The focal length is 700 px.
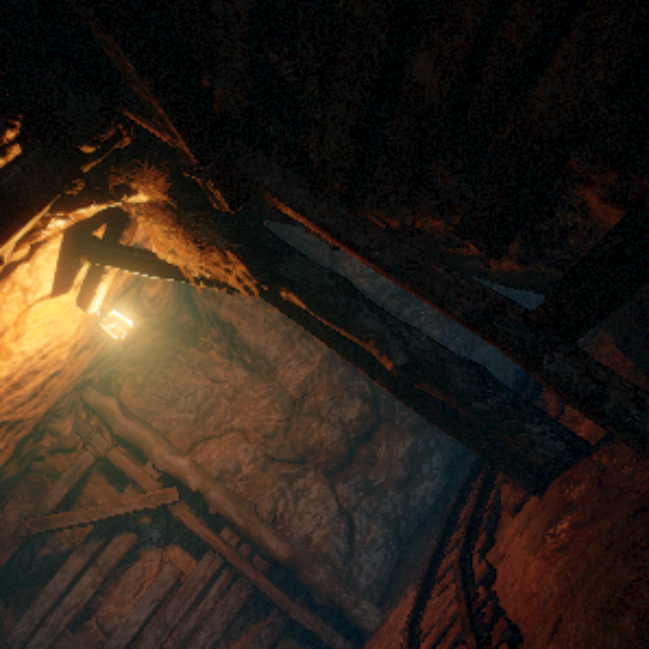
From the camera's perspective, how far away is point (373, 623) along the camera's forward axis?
333 inches

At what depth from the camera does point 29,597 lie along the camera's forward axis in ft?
28.8

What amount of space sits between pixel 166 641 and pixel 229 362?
3.48 metres

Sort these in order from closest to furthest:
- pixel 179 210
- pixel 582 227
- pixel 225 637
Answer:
pixel 582 227 < pixel 179 210 < pixel 225 637

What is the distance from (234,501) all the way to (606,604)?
603 centimetres

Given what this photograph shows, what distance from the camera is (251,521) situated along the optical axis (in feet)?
28.5

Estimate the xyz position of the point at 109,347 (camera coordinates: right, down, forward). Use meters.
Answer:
(-2.82, 0.29, 8.89)

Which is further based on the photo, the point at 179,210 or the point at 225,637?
the point at 225,637

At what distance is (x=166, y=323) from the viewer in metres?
9.23

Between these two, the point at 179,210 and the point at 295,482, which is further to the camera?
the point at 295,482

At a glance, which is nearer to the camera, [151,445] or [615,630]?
[615,630]

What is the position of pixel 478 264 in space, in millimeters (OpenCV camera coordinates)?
(986, -408, 4692)

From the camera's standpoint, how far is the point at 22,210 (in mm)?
3917

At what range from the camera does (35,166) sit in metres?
3.94

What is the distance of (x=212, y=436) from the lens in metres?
9.67

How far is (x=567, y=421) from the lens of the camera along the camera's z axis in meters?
6.22

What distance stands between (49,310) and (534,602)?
4.83 m

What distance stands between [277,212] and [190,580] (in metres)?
5.49

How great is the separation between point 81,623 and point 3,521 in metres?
1.71

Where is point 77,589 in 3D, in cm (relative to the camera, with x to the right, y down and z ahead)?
(-299, 316, 839)

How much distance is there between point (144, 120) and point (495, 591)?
13.4 ft

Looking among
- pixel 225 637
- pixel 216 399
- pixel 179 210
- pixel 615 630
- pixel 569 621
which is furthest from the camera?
pixel 216 399

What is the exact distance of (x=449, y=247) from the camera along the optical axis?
459cm
